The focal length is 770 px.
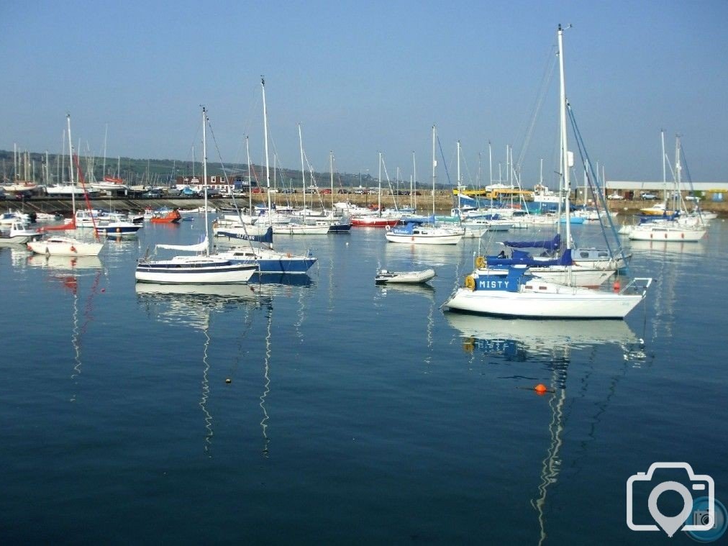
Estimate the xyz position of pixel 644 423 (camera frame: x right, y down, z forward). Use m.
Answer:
(7.76, 4.16, 21.33)

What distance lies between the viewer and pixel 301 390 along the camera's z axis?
78.1 ft

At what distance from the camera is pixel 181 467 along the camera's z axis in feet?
57.5

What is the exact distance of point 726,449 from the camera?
19375 millimetres

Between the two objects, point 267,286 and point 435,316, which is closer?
point 435,316

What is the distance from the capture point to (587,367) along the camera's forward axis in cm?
2742

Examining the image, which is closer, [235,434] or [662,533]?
[662,533]

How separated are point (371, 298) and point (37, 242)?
34.7m

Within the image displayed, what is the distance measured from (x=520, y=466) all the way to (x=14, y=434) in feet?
41.3

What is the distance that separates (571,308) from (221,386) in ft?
59.3

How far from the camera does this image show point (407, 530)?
14883 mm

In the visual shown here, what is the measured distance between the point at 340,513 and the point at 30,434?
890 cm

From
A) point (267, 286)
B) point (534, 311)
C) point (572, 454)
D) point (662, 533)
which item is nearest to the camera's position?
point (662, 533)

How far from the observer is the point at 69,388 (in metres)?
23.7

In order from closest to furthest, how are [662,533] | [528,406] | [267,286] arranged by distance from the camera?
[662,533], [528,406], [267,286]

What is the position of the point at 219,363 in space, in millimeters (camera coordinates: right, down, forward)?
(-5099, 3190, 27109)

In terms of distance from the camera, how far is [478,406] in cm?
2259

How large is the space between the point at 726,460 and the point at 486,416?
6114 millimetres

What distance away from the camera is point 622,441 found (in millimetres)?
19828

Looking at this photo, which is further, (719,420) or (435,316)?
(435,316)

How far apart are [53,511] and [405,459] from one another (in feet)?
25.4

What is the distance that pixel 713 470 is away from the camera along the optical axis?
59.0ft

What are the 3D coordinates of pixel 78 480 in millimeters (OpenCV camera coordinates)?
(-6189, 4512, 16719)
